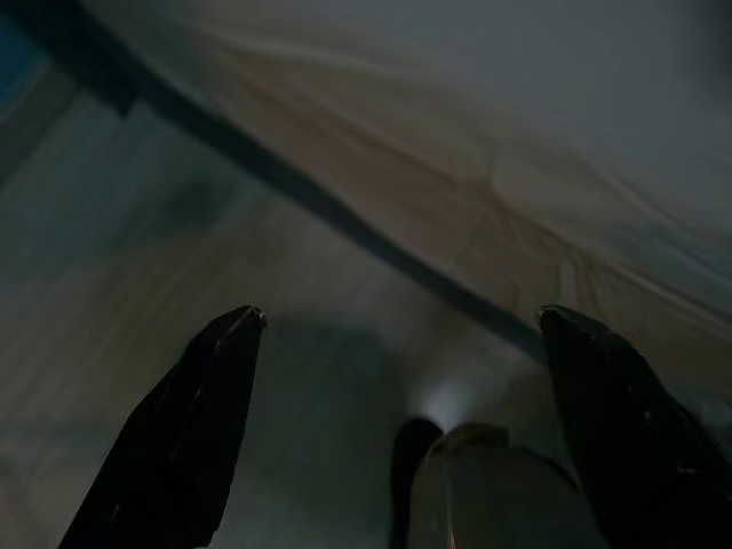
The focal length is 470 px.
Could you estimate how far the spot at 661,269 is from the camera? 0.255 m.
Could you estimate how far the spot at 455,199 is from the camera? 0.317 m.
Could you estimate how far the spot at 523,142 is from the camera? 0.255 m.
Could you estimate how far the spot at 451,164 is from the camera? 0.290 m.
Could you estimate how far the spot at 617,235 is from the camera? 0.257 m.
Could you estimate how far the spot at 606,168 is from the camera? 0.243 m.
